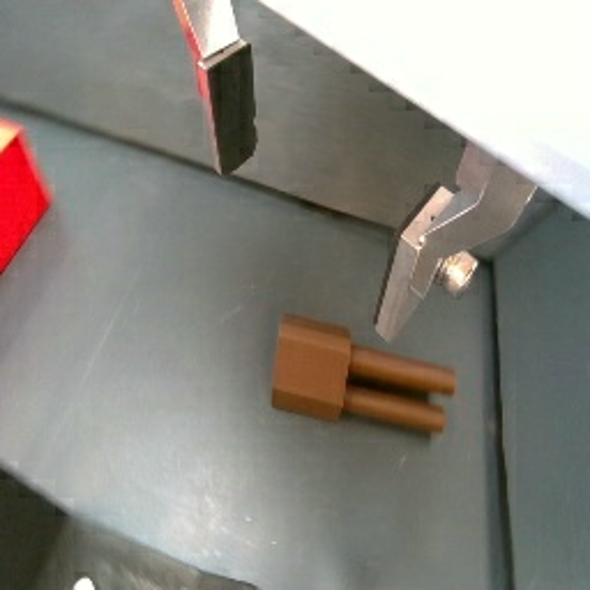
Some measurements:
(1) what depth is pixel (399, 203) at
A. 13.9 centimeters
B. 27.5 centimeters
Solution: B.
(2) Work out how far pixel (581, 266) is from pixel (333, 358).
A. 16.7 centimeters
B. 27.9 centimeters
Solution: A.
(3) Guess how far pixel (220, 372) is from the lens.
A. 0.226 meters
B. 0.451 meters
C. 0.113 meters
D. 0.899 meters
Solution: A.
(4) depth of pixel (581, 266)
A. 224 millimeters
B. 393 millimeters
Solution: A.
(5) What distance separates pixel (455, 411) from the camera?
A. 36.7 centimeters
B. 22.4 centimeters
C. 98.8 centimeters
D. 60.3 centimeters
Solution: B.
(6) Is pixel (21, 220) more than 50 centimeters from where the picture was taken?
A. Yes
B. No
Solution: B.
